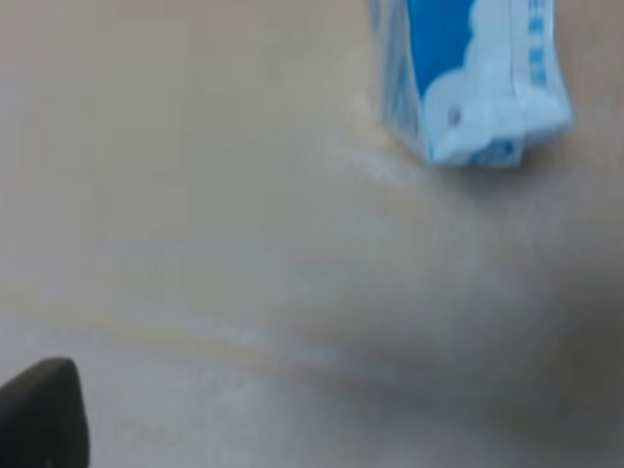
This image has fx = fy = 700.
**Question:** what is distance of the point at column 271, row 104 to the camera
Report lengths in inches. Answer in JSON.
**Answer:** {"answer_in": 10.6}

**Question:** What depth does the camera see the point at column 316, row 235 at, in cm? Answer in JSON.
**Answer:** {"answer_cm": 27.9}

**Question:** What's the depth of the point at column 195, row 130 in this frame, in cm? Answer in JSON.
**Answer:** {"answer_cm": 27.0}

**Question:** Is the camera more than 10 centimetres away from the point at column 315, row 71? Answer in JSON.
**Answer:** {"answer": true}

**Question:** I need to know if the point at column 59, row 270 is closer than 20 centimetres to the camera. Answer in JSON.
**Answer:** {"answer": false}

